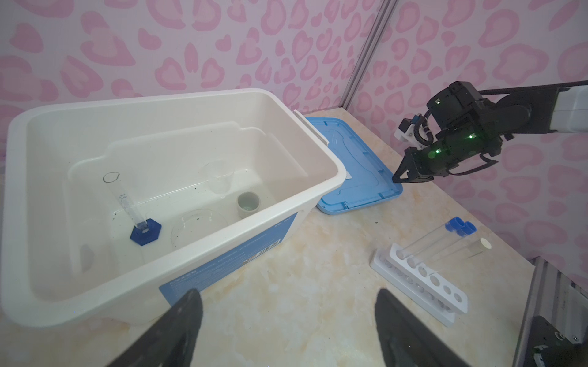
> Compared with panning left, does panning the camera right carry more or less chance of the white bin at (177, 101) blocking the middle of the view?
less
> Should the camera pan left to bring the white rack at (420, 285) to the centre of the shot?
no
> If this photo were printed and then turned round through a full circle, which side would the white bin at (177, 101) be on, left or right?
left
